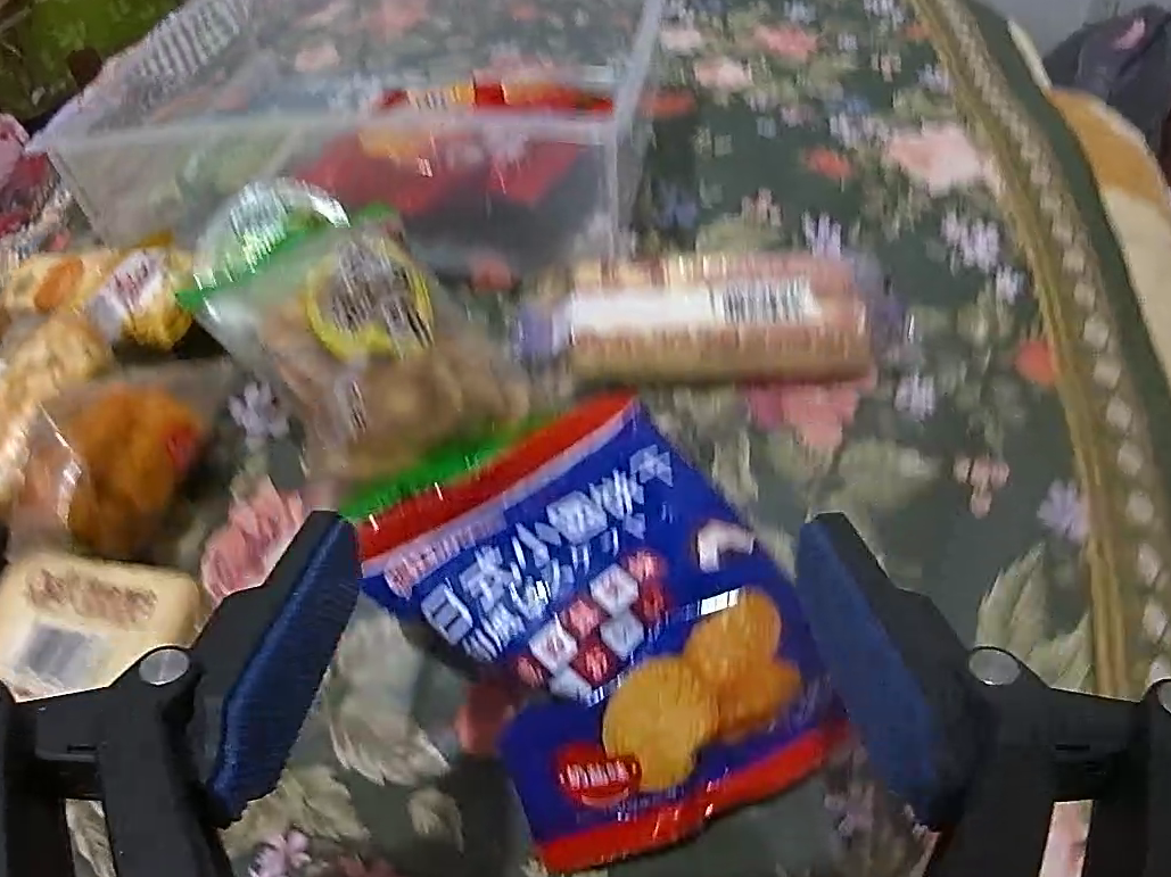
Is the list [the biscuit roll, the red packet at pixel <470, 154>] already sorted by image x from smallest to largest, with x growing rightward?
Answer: No
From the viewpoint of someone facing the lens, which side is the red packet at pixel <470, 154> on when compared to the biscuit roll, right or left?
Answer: Right
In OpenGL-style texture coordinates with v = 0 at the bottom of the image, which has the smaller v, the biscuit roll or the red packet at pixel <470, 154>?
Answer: The biscuit roll
